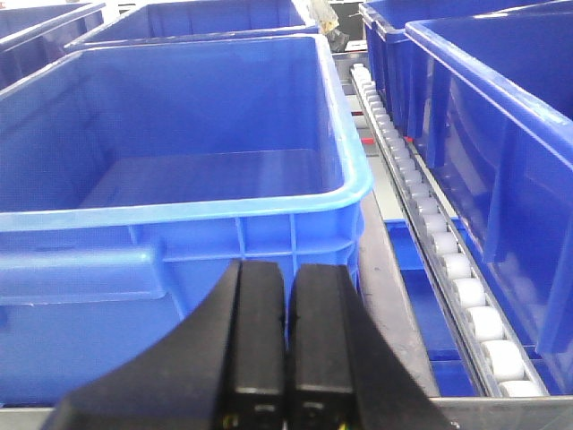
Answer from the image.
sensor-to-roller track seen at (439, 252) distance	45.2 centimetres
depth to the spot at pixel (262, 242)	23.2 centimetres
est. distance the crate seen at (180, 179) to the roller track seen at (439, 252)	33.4 centimetres
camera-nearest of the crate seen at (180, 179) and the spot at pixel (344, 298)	The spot at pixel (344, 298)
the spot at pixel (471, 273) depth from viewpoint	42.2 centimetres
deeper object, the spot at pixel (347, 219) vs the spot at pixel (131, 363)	The spot at pixel (347, 219)
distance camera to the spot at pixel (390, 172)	64.1 centimetres
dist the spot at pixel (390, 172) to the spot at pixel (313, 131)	12.7 centimetres
